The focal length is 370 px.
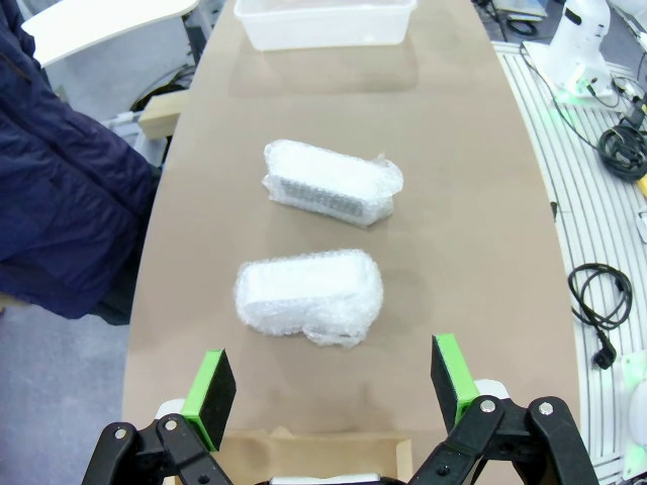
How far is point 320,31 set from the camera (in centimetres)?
58.4

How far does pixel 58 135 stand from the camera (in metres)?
0.441

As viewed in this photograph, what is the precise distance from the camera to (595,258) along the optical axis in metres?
0.567

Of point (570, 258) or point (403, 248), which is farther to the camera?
point (570, 258)

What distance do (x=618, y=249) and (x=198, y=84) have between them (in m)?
0.885

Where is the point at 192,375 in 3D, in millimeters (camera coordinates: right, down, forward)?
(-168, 159, 423)

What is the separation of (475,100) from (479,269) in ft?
1.002

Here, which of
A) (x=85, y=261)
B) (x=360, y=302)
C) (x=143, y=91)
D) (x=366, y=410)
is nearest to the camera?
(x=360, y=302)

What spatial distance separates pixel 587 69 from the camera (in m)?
0.643

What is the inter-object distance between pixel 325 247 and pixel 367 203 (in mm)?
92

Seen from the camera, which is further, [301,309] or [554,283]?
[554,283]

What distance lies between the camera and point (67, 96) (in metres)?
2.082

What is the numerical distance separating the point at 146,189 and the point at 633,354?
3.204 ft

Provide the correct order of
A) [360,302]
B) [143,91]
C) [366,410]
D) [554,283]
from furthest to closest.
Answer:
[143,91], [554,283], [366,410], [360,302]

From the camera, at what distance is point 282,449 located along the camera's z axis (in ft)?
1.239

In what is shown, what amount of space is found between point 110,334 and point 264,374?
1.397m

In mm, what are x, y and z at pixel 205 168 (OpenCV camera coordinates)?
(-188, -126, 543)

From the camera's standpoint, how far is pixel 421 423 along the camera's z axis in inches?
15.00

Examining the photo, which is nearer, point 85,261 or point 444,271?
point 444,271

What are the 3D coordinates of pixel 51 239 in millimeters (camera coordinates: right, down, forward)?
(-434, -14, 465)

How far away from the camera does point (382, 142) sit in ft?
1.748

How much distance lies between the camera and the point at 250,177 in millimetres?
527

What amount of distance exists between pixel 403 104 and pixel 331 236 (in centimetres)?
26.3
